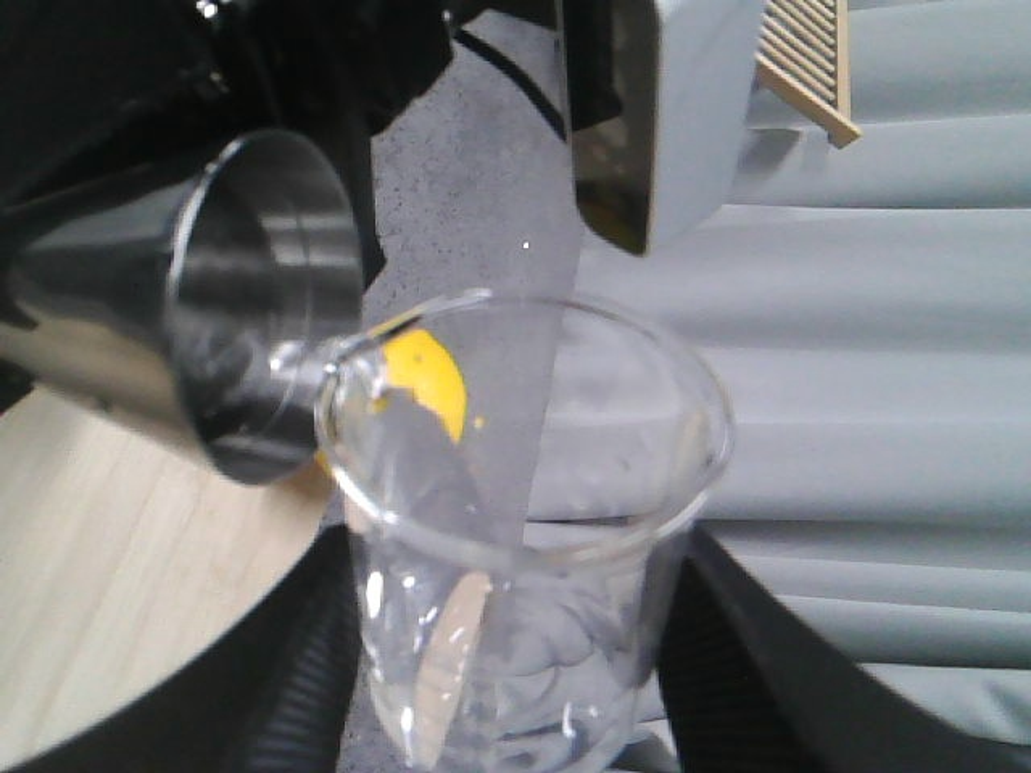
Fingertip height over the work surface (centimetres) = 17.3
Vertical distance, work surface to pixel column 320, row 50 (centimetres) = 14.2
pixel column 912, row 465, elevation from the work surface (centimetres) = 29.8
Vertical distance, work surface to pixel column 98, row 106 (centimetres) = 12.4
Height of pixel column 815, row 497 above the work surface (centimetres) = 22.6
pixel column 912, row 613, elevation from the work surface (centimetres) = 28.4
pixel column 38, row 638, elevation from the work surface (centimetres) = 0.0
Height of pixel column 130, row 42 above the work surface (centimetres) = 13.0
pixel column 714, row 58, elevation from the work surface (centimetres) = 20.3
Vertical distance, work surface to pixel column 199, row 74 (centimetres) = 13.2
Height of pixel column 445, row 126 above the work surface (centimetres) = 0.0
